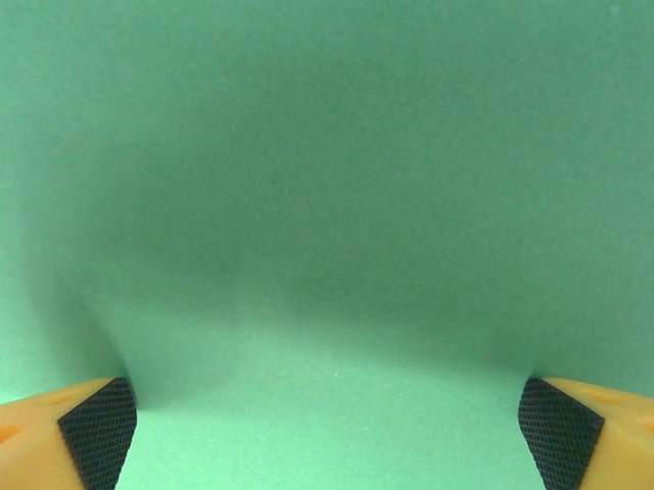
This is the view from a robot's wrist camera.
<question>Compute the depth of the surface at [573, 449] in camera coordinates.
Options: 4 centimetres | 8 centimetres</question>
<answer>8 centimetres</answer>
<question>I'd like the distance from the camera to the surface at [459, 234].
Options: 4 centimetres | 7 centimetres</question>
<answer>7 centimetres</answer>
<question>Can you estimate how far the surface at [459, 234] is from the surface at [177, 333]?
Options: 18 centimetres | 11 centimetres | 6 centimetres | 4 centimetres</question>
<answer>6 centimetres</answer>
<question>Could you estimate how far the surface at [177, 333] is from the camera?
Options: 9 centimetres | 38 centimetres | 18 centimetres | 81 centimetres</question>
<answer>9 centimetres</answer>
<question>closest to cam between the surface at [463, 426] and the surface at [535, 216]?
Options: the surface at [463, 426] | the surface at [535, 216]</question>
<answer>the surface at [535, 216]</answer>
<question>The surface at [573, 449] to the surface at [535, 216], how far?
Options: 4 centimetres | 9 centimetres</question>
<answer>4 centimetres</answer>
<question>How far apart are the surface at [24, 82] and the surface at [463, 426] in real space, point to point?
Options: 18 centimetres | 7 centimetres | 11 centimetres | 4 centimetres</question>
<answer>11 centimetres</answer>
